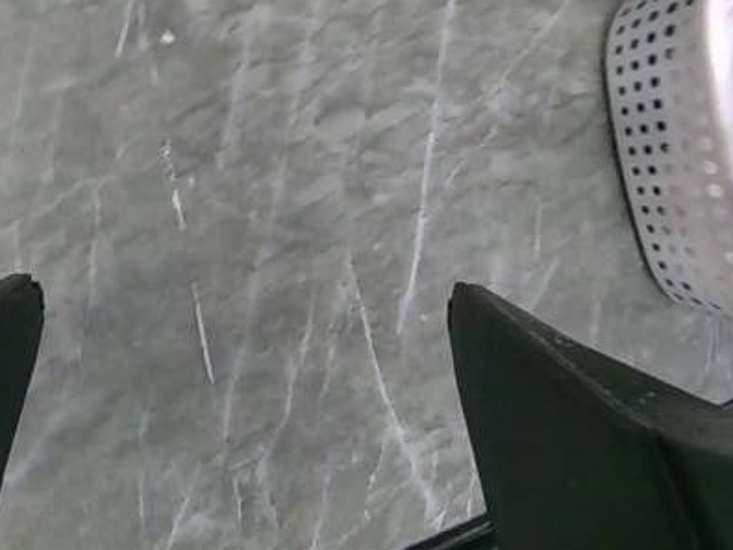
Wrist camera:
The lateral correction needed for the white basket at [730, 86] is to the right.
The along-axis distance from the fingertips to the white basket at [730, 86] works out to 17 cm.
